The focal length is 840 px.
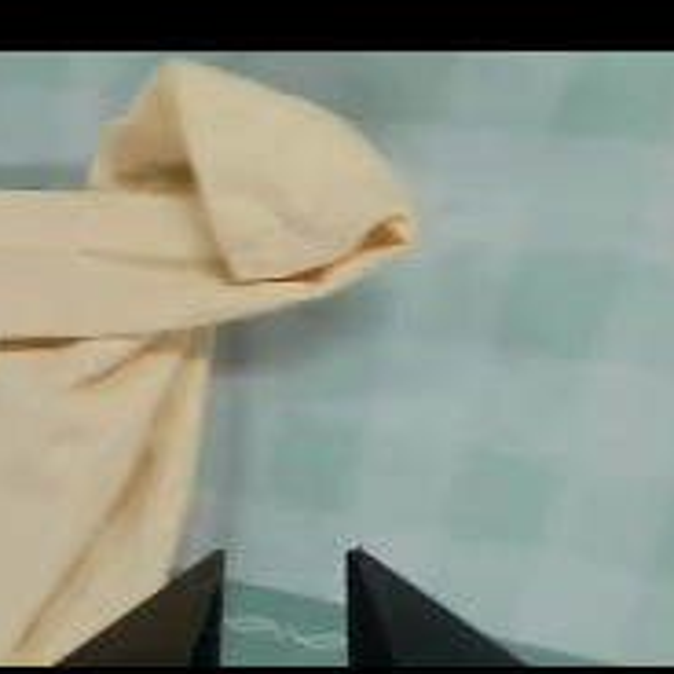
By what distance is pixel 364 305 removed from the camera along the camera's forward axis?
337 mm

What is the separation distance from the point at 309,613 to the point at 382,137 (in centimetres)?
20.0

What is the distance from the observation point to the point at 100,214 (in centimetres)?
32.9

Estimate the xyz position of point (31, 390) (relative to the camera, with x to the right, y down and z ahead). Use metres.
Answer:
(-0.130, 0.022, 0.349)

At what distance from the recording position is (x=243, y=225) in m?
0.299

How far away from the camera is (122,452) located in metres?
0.347

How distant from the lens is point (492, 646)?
0.139 metres

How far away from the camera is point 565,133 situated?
0.314 metres

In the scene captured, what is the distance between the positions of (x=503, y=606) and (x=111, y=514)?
16.9 centimetres

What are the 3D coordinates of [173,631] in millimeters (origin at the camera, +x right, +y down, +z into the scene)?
(-28, 51, 141)

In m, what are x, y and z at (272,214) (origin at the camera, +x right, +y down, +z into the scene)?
(-0.023, -0.043, 0.298)

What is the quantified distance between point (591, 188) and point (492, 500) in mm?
123

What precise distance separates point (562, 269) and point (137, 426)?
17.9cm

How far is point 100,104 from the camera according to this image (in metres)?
0.350

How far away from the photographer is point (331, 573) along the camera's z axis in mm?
352

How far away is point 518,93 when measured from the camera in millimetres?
317

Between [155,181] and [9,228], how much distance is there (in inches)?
2.50

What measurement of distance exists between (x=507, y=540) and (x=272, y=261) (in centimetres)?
14.4
